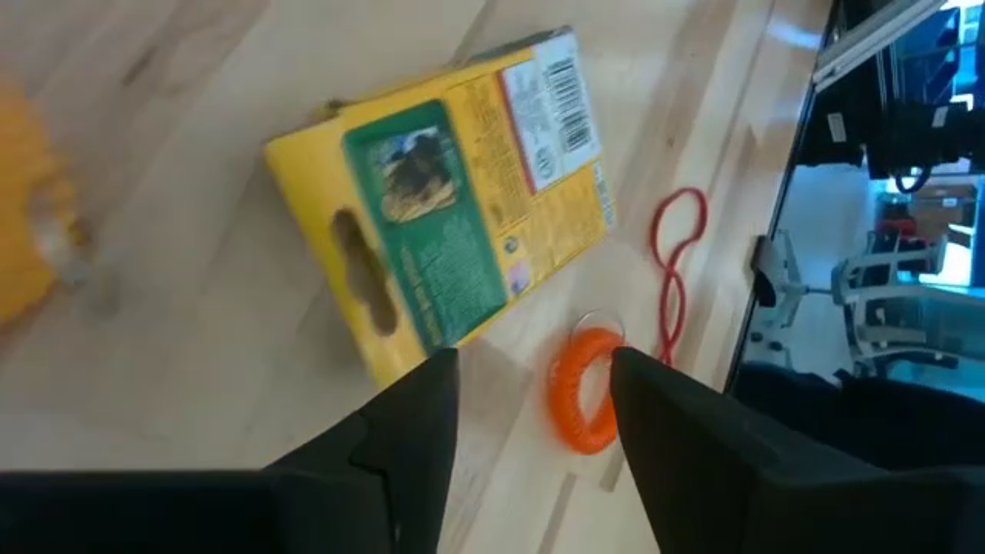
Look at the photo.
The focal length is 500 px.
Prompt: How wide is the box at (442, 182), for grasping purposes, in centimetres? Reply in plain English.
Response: About 6.8 centimetres across.

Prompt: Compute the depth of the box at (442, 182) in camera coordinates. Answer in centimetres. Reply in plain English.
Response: The box at (442, 182) sits about 13.1 centimetres away.

